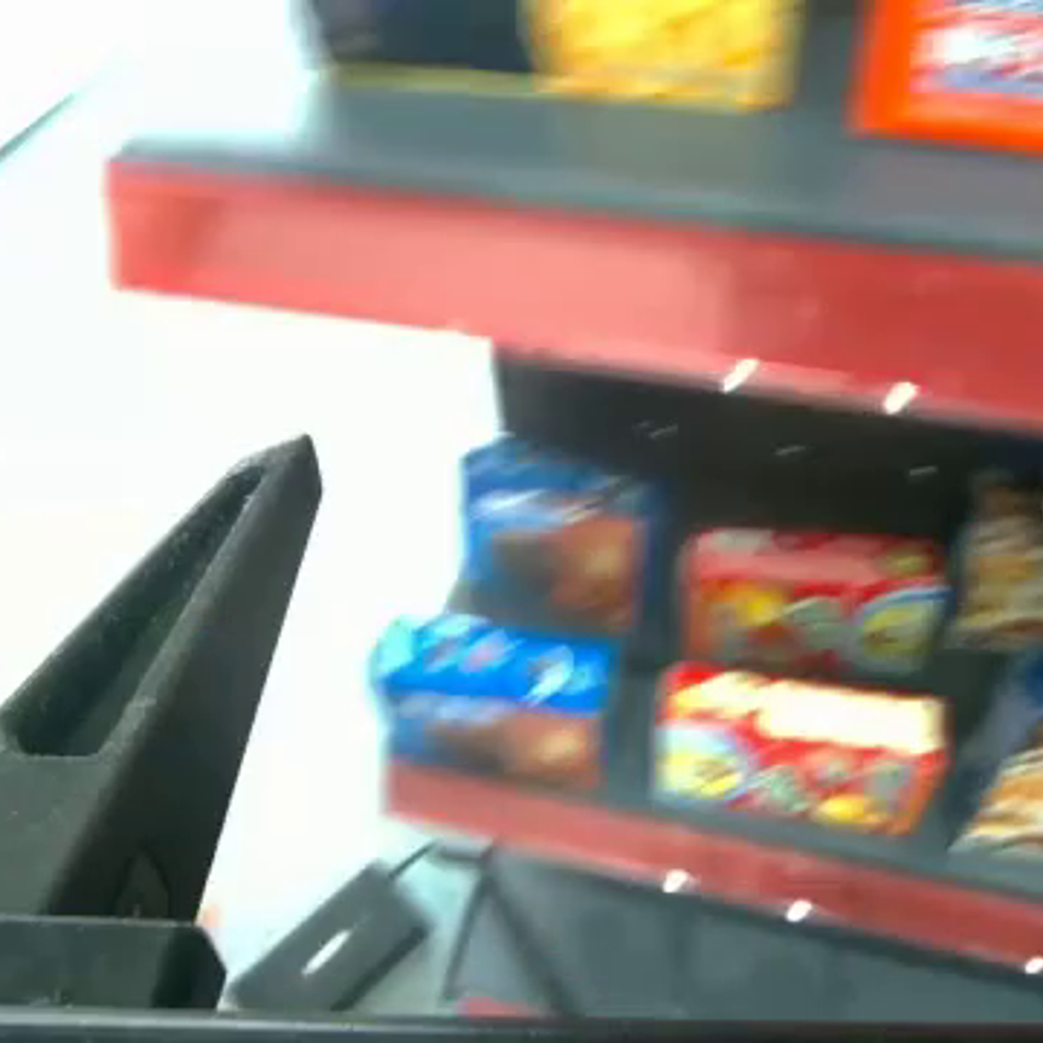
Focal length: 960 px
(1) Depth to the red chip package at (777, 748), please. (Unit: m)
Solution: ~0.511 m.
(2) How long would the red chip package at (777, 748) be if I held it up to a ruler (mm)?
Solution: ~151 mm.
